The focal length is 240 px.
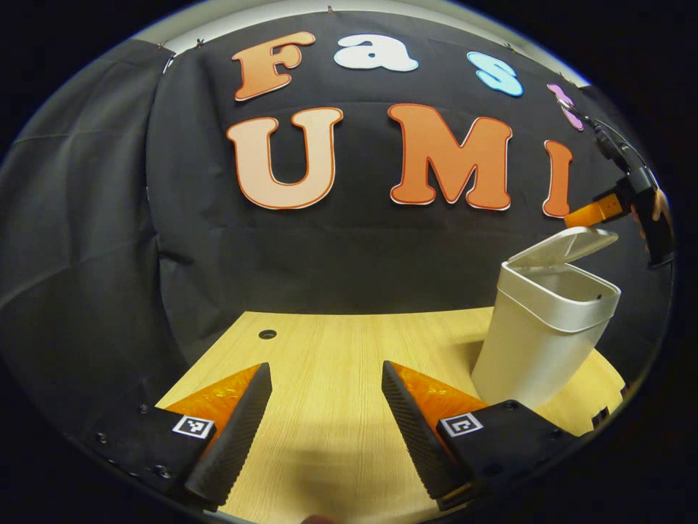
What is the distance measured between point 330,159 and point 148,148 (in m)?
0.50

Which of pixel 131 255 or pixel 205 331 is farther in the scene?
pixel 205 331

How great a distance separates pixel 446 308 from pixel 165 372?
3.060ft

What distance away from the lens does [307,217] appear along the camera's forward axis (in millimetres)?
580

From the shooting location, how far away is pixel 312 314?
72.3cm

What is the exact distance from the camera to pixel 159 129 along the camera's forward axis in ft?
1.18

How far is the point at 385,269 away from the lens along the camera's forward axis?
0.65 m

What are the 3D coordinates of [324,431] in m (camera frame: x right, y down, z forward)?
(-0.033, 0.347, 0.313)

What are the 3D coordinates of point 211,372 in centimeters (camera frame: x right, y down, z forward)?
(-33.1, 31.0, 43.9)

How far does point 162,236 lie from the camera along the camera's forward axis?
465mm

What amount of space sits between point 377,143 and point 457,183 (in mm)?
238

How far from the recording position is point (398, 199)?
0.56m

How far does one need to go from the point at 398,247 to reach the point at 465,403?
1.827ft

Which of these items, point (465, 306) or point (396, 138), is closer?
point (396, 138)

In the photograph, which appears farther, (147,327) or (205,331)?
(205,331)

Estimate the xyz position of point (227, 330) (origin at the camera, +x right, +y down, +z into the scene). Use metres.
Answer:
(-0.375, 0.246, 0.629)

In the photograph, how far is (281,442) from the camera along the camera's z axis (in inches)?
10.93

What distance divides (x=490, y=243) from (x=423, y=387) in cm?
66.1

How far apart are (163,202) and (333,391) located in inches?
26.10

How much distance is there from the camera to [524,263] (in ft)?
1.22

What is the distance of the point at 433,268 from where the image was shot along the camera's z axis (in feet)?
2.14
